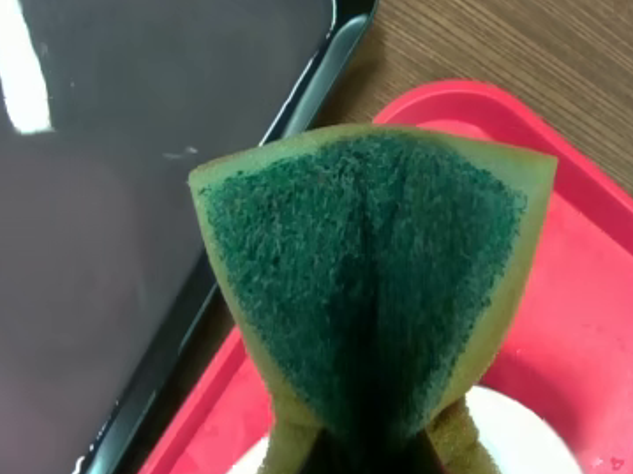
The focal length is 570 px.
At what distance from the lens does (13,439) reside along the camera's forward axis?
0.220 m

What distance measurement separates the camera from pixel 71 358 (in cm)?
22.1

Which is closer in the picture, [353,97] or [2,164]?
[2,164]

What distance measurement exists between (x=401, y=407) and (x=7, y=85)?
7.53 inches

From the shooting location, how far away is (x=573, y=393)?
0.864 feet

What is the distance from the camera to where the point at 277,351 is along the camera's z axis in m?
0.083

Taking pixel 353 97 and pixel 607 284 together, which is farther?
pixel 607 284

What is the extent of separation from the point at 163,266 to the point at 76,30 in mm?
89

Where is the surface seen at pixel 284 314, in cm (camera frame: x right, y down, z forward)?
(-0.4, 1.1, 8.4)

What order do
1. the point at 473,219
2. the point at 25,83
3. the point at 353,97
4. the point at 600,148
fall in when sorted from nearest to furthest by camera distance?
the point at 473,219 → the point at 25,83 → the point at 353,97 → the point at 600,148

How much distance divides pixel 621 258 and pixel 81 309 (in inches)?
9.30

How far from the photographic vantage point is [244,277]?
0.282ft

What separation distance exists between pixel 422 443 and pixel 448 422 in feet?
0.044

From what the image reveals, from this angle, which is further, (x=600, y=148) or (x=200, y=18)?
(x=600, y=148)

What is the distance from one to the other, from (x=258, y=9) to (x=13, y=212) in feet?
0.378

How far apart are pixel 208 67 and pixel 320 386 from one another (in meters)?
0.167

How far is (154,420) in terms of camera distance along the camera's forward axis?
0.738 feet

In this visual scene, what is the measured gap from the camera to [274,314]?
0.275ft

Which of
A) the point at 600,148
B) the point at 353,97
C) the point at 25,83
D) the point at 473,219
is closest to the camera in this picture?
the point at 473,219

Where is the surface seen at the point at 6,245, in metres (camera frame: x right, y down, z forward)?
(-0.109, 0.003, 0.214)

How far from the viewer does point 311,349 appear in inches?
3.23

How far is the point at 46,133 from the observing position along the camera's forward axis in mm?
212

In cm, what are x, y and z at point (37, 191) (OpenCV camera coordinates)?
(-9.8, -1.6, 21.4)
